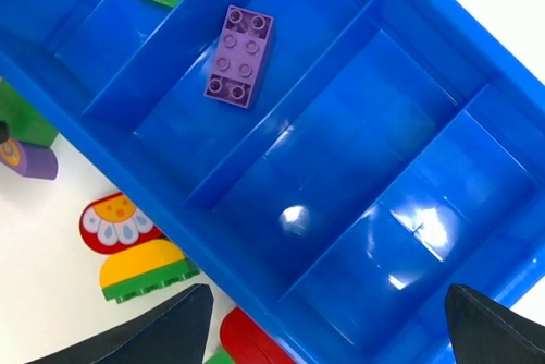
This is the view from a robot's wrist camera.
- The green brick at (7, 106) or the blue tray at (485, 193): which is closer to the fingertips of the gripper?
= blue tray
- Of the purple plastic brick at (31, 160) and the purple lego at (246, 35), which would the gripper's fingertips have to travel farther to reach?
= purple plastic brick
